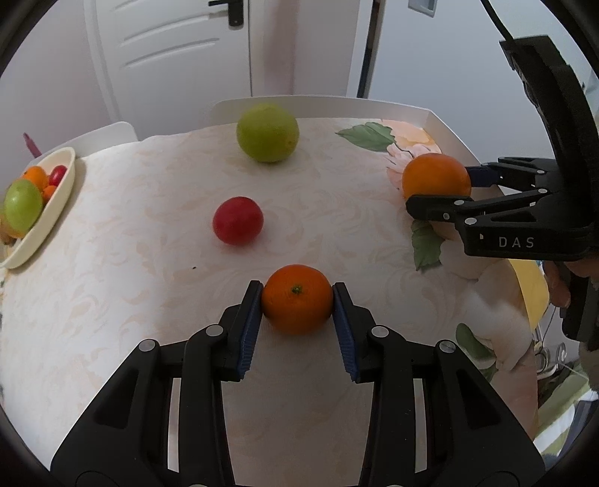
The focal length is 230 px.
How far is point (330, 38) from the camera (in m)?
0.310
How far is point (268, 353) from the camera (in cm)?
11.0
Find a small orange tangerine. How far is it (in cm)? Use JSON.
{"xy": [297, 298], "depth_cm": 10.2}
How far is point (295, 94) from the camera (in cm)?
87.1
